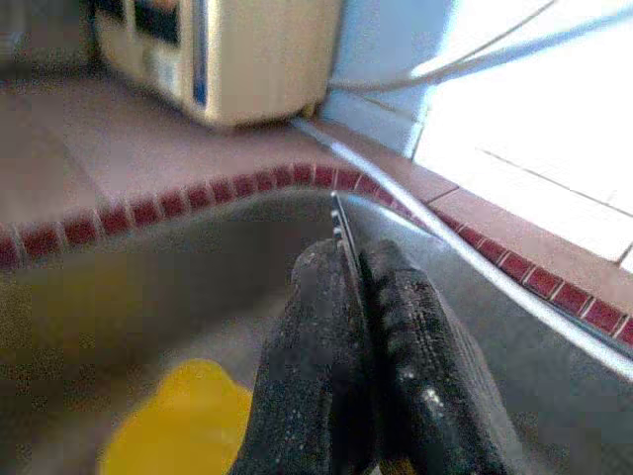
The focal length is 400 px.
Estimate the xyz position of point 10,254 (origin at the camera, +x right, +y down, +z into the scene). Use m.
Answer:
(-0.160, 0.012, 0.208)

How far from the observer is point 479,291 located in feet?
0.925

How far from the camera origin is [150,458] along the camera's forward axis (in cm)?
23.8

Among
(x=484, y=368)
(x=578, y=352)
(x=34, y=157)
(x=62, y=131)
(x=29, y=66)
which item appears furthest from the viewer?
(x=29, y=66)

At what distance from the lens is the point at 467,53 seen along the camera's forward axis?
0.326m

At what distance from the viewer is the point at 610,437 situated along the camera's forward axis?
0.250m

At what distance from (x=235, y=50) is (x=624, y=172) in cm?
30.2

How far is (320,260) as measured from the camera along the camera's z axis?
77mm

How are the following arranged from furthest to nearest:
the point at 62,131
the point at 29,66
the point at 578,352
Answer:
1. the point at 29,66
2. the point at 62,131
3. the point at 578,352

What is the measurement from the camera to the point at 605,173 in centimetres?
29.3

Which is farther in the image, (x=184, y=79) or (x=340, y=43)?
(x=340, y=43)

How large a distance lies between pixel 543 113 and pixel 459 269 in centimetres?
14.2

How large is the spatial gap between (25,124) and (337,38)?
0.970ft

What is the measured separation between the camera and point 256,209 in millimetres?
315

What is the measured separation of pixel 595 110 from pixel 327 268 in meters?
0.307

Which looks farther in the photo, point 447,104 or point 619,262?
point 447,104

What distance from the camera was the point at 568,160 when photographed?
0.306 metres

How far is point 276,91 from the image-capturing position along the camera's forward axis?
0.354 m

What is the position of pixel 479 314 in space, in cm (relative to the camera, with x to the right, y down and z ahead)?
(12.0, 6.0, 28.7)

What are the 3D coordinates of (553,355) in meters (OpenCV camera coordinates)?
(0.158, 0.082, 0.259)

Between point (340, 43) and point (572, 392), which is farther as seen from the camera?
point (340, 43)

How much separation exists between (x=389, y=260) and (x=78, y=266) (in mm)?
214

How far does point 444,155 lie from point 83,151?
30.7 cm
